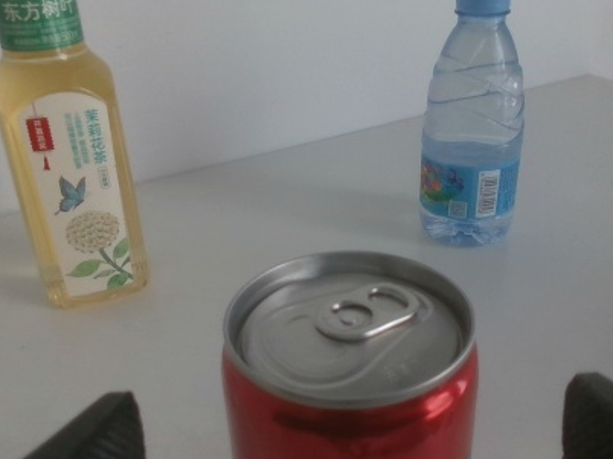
Input: The bottle at pixel x=476, y=93 sits toward which compass direction, east or west, if this photo was taken with the camera level and looking north?
Output: East.
Input: From the viewpoint of someone looking back toward the camera, is the bottle at pixel x=476, y=93 on their right or left?
Output: Left.
